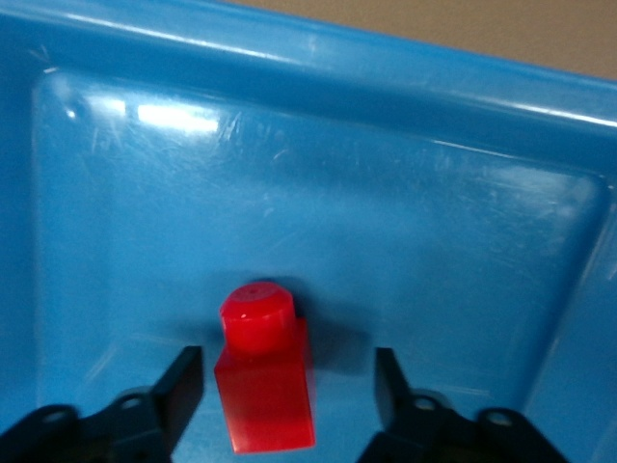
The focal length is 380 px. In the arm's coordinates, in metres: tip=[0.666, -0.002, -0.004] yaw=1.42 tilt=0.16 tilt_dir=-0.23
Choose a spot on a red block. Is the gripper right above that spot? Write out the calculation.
Red block: pixel (262, 368)
Spot straight below the gripper: (288, 377)
Gap right in the picture ≈ -0.005 m
Gap up in the picture ≈ 0.029 m
Picture right, in the arm's axes = (cos(yaw), sin(yaw)) = (cos(1.42), sin(1.42)) = (0.150, 0.989)
Picture up, in the arm's axes = (-sin(yaw), cos(yaw)) = (-0.989, 0.150)
Move = gap right × picture right + gap up × picture up = -0.005 × (0.150, 0.989) + 0.029 × (-0.989, 0.150) = (-0.029, -0.001) m
Target = tip + move = (0.666, -0.002) + (-0.029, -0.001) = (0.637, -0.003) m
Length of the move = √((-0.029)² + (-0.001)²) = 0.029 m
Lined up (within 0.02 m)? 0.029 ≥ 0.02, so no
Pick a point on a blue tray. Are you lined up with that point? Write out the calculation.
Blue tray: pixel (198, 149)
Spot straight below the gripper: (288, 377)
Gap right in the picture ≈ -0.028 m
Gap up in the picture ≈ 0.099 m
Picture right, in the arm's axes = (cos(yaw), sin(yaw)) = (cos(1.42), sin(1.42)) = (0.150, 0.989)
Picture up, in the arm's axes = (-sin(yaw), cos(yaw)) = (-0.989, 0.150)
Move = gap right × picture right + gap up × picture up = -0.028 × (0.150, 0.989) + 0.099 × (-0.989, 0.150) = (-0.102, -0.013) m
Target = tip + move = (0.666, -0.002) + (-0.102, -0.013) = (0.564, -0.015) m
Length of the move = √((-0.102)² + (-0.013)²) = 0.103 m
Lined up (within 0.02 m)? 0.103 ≥ 0.02, so no
